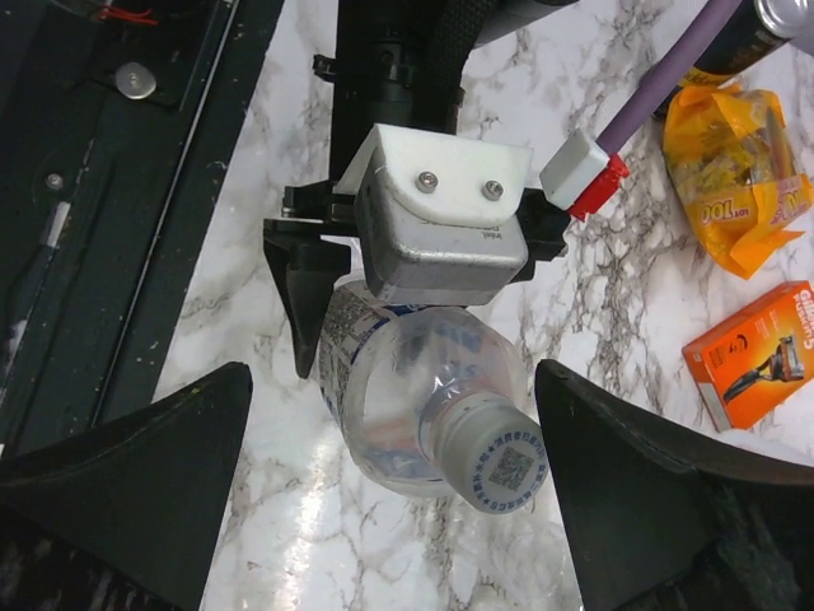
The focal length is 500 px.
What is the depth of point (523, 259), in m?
0.137
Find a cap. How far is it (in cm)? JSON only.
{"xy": [487, 444], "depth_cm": 13.5}
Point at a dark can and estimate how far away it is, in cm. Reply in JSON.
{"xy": [761, 26], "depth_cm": 40.9}
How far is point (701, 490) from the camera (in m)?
0.063
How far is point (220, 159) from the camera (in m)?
0.418
